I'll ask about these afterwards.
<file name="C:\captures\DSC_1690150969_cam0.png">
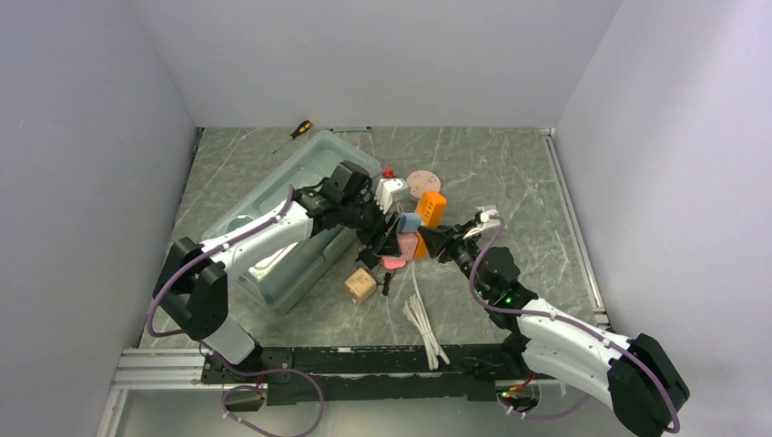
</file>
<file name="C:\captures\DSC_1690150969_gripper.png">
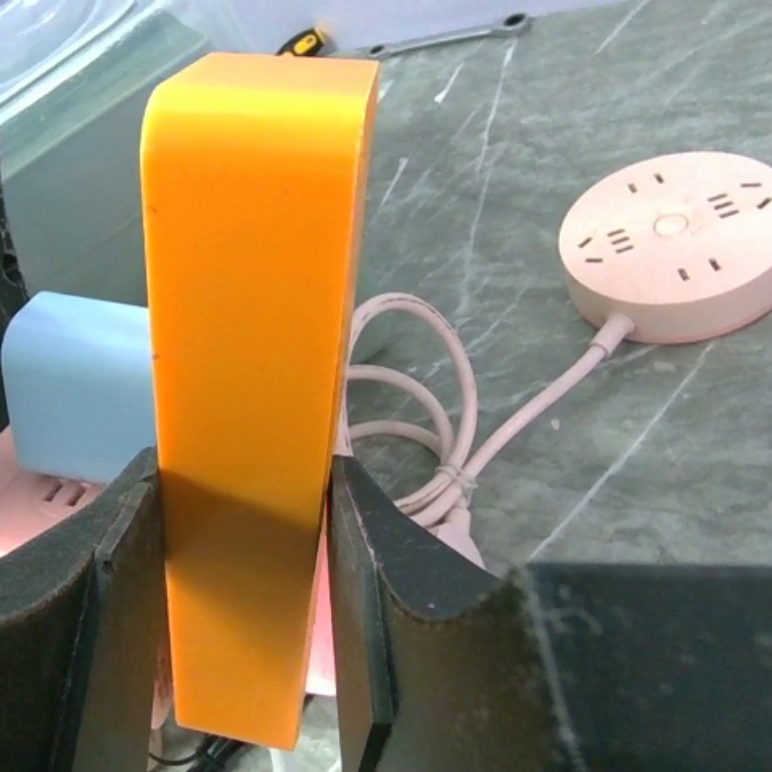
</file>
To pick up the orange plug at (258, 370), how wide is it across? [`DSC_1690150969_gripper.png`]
3.1 centimeters

